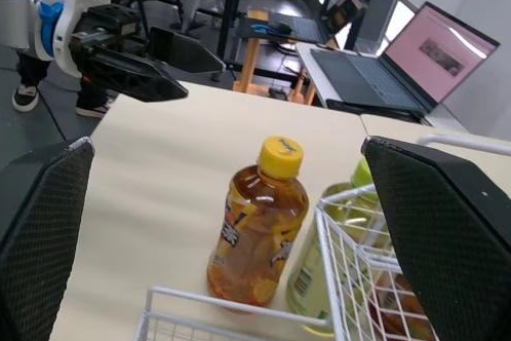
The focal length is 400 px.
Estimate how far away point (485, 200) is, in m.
0.067
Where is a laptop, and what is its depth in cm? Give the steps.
Position in the image: (437, 50)
Edge pixels: (340, 95), (483, 34)
Apparent size = √((483 − 340)² + (95 − 34)²) = 155 px
Real size ≈ 36.3 cm
Depth = focal length × real size / apparent size = 400 × 36.3 / 155 = 93.7 cm
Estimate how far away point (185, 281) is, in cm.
36.1
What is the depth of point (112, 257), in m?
0.372
